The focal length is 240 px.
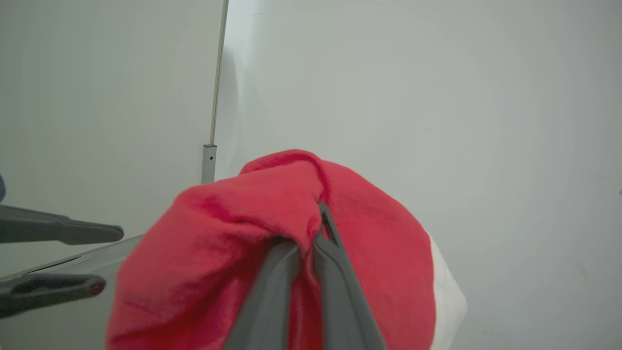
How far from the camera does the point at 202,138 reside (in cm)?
79.3

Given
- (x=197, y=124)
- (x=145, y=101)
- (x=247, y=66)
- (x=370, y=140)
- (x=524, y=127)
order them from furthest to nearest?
(x=247, y=66) → (x=197, y=124) → (x=370, y=140) → (x=145, y=101) → (x=524, y=127)

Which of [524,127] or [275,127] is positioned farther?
[275,127]

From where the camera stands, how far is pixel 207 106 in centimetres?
76.5

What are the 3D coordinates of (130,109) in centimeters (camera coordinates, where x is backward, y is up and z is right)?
(-51.5, 18.6, -39.5)

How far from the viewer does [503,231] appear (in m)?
0.51

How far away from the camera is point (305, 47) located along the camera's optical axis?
2.388 feet

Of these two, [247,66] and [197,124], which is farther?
[247,66]

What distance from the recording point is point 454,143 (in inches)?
20.99

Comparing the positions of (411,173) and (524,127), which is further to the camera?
(411,173)

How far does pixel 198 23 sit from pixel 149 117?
0.25 m

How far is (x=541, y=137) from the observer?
43.8 cm

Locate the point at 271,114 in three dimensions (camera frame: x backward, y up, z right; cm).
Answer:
(-85.6, 28.4, -13.7)

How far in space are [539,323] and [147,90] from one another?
101.6 cm

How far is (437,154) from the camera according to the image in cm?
56.0

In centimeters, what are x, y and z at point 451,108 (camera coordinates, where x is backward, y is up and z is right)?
(-52.4, 19.1, 31.8)

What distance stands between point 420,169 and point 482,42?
0.953 feet

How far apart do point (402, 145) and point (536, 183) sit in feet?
0.93

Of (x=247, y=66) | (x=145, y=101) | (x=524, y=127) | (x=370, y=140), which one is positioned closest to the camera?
(x=524, y=127)

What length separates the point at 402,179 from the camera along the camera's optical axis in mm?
622

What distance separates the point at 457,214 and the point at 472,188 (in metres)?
0.07

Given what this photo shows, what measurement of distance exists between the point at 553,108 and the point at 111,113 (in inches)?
34.26

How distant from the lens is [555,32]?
39.4 centimetres
